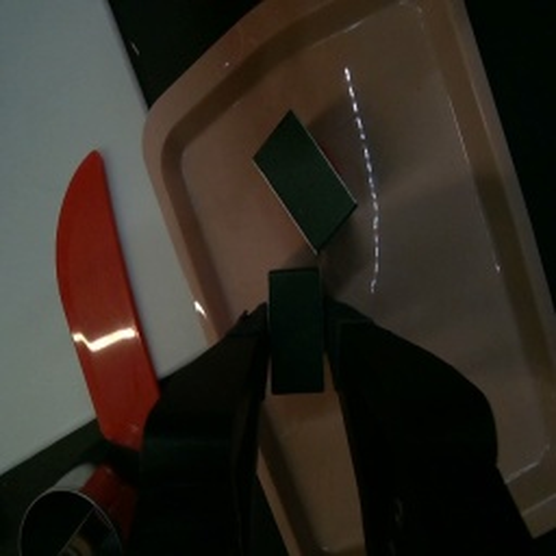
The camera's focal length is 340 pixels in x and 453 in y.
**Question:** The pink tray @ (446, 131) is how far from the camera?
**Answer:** Approx. 15.1 cm

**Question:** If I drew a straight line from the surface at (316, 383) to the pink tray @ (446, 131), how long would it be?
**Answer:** Approx. 10.3 cm

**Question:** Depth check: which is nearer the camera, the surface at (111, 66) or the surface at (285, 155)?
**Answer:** The surface at (285, 155)

